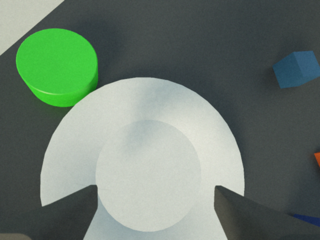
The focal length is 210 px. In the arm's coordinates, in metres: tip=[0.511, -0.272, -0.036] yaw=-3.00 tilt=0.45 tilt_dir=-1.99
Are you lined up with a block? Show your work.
Block: at (297, 69)
Going straight down, the gripper lands at: (144, 193)
Error right in the image: about 0.150 m
Error up in the image: about 0.119 m
Image right, in the arm's axes = (cos(yaw), sin(yaw)) = (cos(-3.00), sin(-3.00)) = (-0.990, -0.141)
Image up, in the arm's axes = (-sin(yaw), cos(yaw)) = (0.141, -0.990)
Move = error right * image right + error up * image up = 0.150 * (-0.990, -0.141) + 0.119 * (0.141, -0.990) = (-0.132, -0.139) m
Target = tip + move = (0.511, -0.272) + (-0.132, -0.139) = (0.379, -0.411) m
Length of the move = sqrt((-0.132)^2 + (-0.139)^2) = 0.192 m
Lined up (within 0.02 m)? 0.192 >= 0.02, so no
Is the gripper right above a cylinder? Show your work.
Cylinder: at (58, 66)
Going straight down, the gripper lands at: (144, 193)
Error right in the image: about -0.069 m
Error up in the image: about 0.086 m
Image right, in the arm's axes = (cos(yaw), sin(yaw)) = (cos(-3.00), sin(-3.00)) = (-0.990, -0.141)
Image up, in the arm's axes = (-sin(yaw), cos(yaw)) = (0.141, -0.990)
Move = error right * image right + error up * image up = -0.069 * (-0.990, -0.141) + 0.086 * (0.141, -0.990) = (0.080, -0.075) m
Target = tip + move = (0.511, -0.272) + (0.080, -0.075) = (0.591, -0.347) m
Length of the move = sqrt(0.080^2 + (-0.075)^2) = 0.110 m
Lined up (within 0.02 m)? 0.110 >= 0.02, so no
